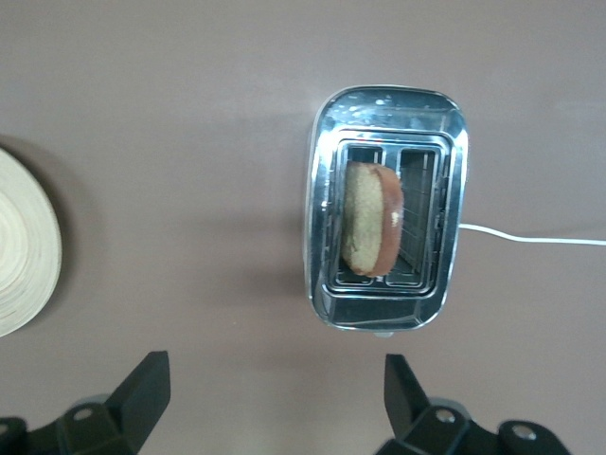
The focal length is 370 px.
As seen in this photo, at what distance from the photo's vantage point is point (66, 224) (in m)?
0.540

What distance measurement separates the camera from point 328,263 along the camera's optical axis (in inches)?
14.86

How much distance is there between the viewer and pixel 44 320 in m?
0.568

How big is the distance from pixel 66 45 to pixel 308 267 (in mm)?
453

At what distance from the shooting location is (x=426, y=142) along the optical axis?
0.352 meters

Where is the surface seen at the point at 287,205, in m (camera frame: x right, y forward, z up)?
(-0.027, 0.544, 0.035)

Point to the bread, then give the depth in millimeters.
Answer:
(368, 233), 339 millimeters

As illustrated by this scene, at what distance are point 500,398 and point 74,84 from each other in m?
0.822

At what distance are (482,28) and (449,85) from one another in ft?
0.283

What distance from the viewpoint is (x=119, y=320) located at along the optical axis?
1.873 feet

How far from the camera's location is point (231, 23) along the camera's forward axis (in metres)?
0.495

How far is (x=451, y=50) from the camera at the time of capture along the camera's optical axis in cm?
50.9

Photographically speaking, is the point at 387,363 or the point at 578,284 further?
the point at 578,284

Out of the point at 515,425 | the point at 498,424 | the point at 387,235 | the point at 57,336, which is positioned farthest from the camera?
the point at 498,424

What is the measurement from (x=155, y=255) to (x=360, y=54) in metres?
0.416

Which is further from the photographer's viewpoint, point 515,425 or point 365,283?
point 365,283

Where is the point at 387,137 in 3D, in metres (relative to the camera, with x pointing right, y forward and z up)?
(0.079, 0.351, 0.087)

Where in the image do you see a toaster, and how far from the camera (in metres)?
(374,309), 0.384 metres

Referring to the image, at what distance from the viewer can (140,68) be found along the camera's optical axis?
0.503 meters
